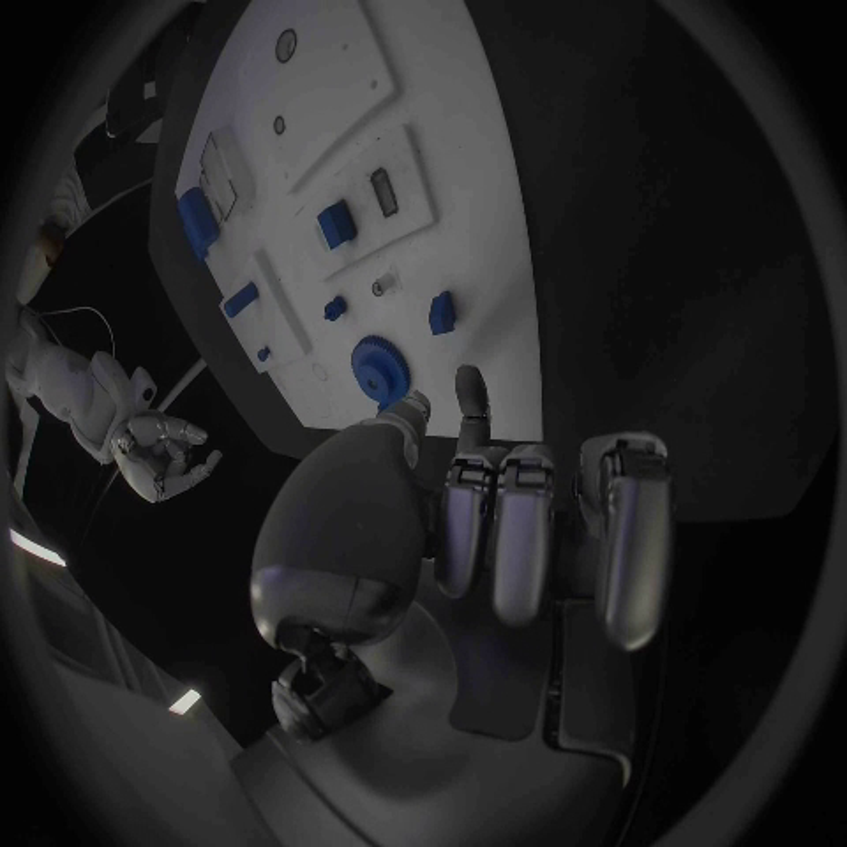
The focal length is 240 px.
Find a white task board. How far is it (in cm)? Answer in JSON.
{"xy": [459, 242], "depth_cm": 13.3}
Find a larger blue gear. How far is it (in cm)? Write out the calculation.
Position in the image: (380, 369)
Edge pixels: (359, 380), (403, 358)
Size in pixels = sqrt((403 - 359)^2 + (380 - 358)^2) = 49 px
Real size: about 4.5 cm
Distance from the camera = focal length * real size / size in pixels = 240 * 4.5 / 49 = 22.0 cm
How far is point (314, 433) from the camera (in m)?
0.389
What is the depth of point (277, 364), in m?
0.276
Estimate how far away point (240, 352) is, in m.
0.340
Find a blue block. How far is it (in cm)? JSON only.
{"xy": [336, 224], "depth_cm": 12.9}
